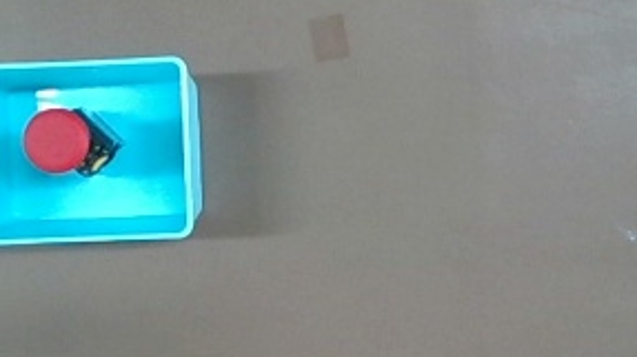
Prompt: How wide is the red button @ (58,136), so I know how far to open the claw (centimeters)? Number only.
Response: 3.7

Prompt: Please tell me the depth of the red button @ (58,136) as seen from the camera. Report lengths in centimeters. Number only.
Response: 49.8

